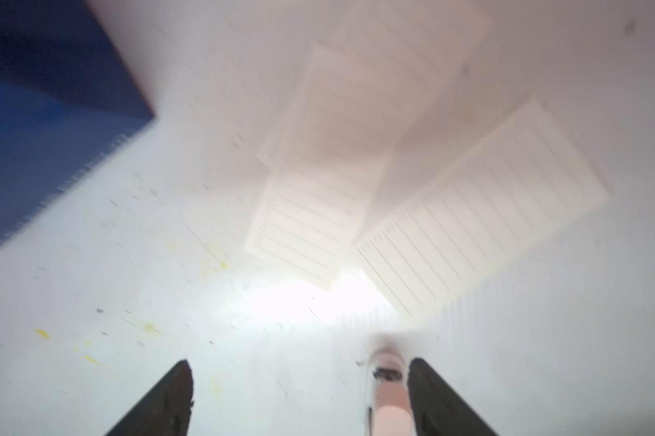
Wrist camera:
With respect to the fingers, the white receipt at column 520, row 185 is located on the right.
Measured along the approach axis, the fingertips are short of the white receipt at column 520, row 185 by 10.0 centimetres.
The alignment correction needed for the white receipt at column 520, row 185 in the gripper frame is 13.4 centimetres right and 2.7 centimetres up.
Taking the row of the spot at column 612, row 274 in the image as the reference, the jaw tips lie below it.
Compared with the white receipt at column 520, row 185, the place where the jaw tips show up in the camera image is lower.
